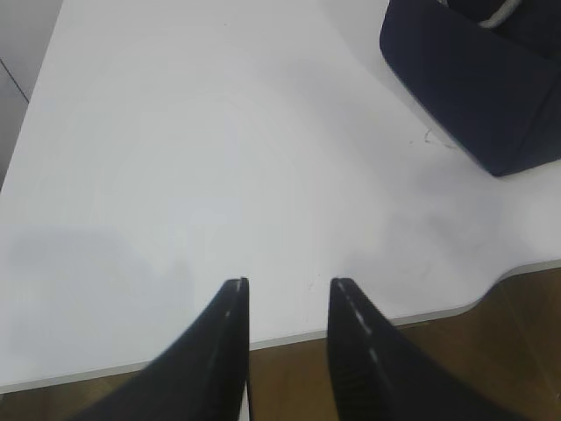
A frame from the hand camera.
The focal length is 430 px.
For point <548, 45> versus point <95, 53>, closer to the camera is point <548, 45>.
The camera is separated from point <351, 184> by 43 cm.
Along the camera's viewing axis, point <402, 381> is 7 cm out.
Point <9, 281> has a depth from the camera of 40 cm.
The estimated depth of point <305, 337> from the camera is 35 cm.
